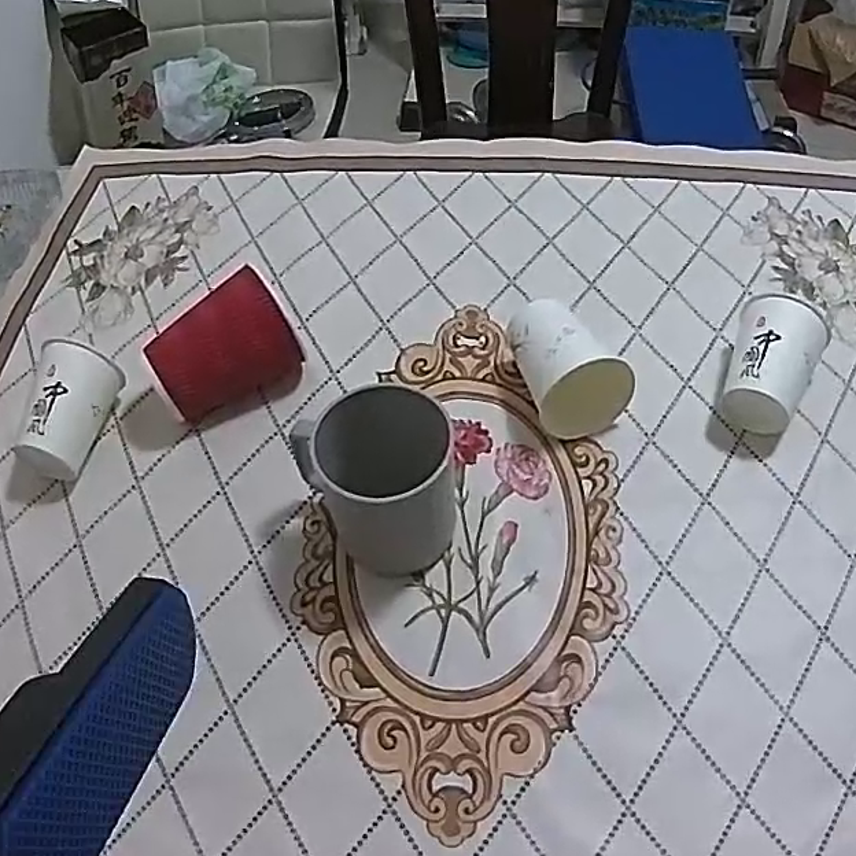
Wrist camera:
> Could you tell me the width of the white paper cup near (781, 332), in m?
0.061m
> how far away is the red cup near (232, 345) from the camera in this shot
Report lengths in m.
0.579m
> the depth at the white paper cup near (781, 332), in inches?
24.1in
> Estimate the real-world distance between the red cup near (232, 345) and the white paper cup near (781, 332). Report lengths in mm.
400mm
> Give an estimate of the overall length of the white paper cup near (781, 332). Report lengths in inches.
4.3in
